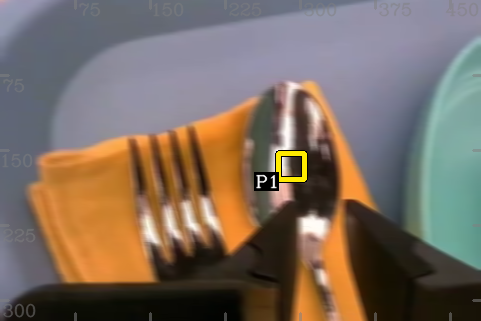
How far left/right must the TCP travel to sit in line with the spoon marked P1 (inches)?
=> left by 0.4 inches
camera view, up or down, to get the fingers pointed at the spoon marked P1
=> up
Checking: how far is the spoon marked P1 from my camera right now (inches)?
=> 4.7 inches
